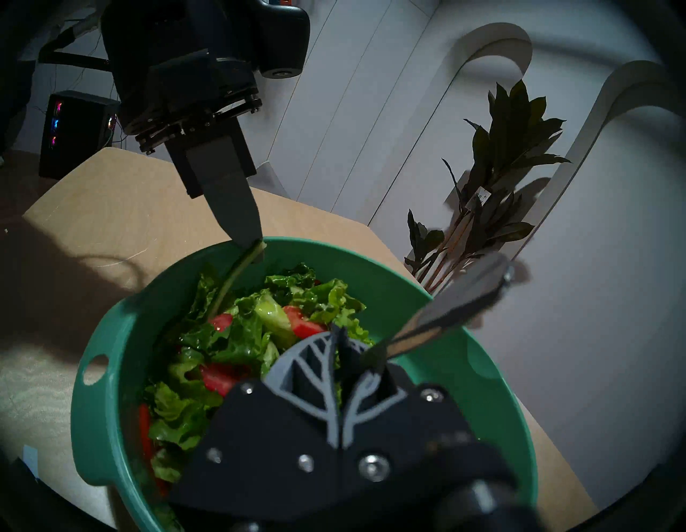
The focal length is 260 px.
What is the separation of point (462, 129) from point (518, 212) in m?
0.941

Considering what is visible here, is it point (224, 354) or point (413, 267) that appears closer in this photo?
point (224, 354)

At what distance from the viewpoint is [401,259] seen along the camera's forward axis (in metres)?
2.065

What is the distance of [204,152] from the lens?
0.128 meters

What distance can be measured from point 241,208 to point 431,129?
91.83 inches

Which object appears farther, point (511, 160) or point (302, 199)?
point (302, 199)

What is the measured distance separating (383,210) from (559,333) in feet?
5.403

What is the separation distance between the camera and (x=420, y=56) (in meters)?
1.991

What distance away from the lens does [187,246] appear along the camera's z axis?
28.0 cm

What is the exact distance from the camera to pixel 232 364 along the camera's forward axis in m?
0.126

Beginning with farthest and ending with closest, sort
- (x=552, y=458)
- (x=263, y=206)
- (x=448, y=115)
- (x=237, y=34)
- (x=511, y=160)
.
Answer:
(x=448, y=115), (x=511, y=160), (x=263, y=206), (x=552, y=458), (x=237, y=34)

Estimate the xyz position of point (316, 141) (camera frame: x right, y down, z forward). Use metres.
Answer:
(-0.205, -1.115, 2.281)

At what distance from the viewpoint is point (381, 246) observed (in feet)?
1.988

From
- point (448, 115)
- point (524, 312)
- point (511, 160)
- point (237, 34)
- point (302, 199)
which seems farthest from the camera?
point (302, 199)

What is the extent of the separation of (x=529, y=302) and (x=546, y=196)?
1.798 feet

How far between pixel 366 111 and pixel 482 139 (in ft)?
4.783

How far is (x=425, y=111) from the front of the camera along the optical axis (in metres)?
2.028

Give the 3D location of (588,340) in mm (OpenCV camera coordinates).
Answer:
(1142, 340, 995)

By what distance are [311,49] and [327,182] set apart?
1135 mm

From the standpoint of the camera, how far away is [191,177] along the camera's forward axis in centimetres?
13.4

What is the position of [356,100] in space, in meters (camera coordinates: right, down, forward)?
(0.153, -1.456, 2.186)

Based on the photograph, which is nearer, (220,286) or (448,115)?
(220,286)

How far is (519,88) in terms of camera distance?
3.044 ft
